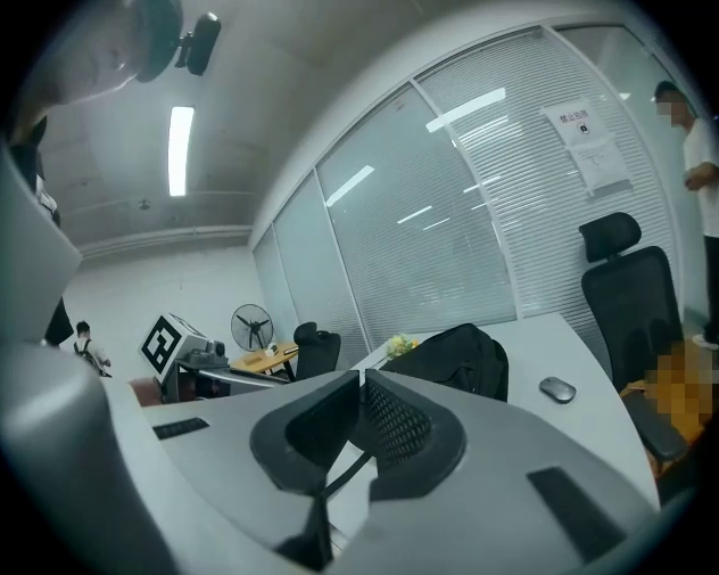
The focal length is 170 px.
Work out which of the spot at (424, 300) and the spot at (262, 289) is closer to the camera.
the spot at (424, 300)

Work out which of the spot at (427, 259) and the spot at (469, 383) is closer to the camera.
the spot at (469, 383)

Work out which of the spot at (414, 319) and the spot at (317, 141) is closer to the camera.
the spot at (414, 319)

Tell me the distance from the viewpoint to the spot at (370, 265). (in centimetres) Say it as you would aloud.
one hundred twenty-three centimetres

